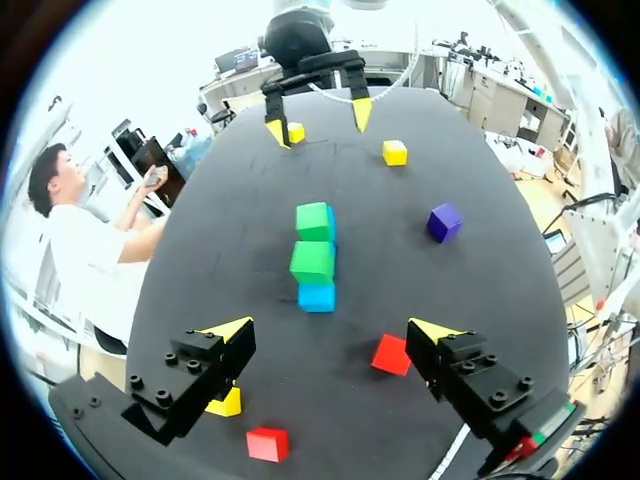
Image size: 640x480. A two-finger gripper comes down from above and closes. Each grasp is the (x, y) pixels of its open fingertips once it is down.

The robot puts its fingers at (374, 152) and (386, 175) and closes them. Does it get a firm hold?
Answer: No

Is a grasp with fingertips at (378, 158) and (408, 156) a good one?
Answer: Yes

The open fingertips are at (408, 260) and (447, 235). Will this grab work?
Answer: No

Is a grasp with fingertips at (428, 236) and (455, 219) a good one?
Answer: Yes

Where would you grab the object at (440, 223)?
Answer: [[422, 208], [460, 250]]

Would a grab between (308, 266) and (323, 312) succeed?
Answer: No

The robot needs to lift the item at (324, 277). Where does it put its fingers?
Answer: [[289, 280], [344, 280]]

